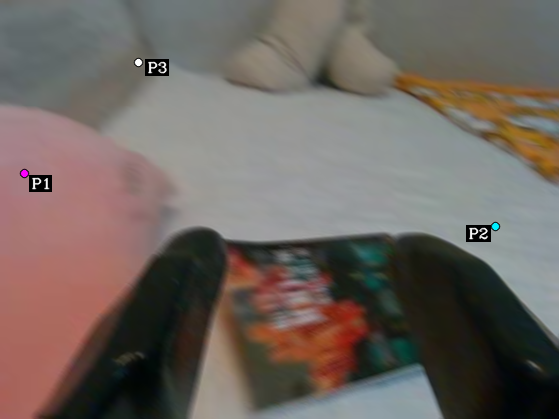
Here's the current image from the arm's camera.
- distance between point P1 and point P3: 30 in
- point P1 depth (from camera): 8 in
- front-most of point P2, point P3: point P2
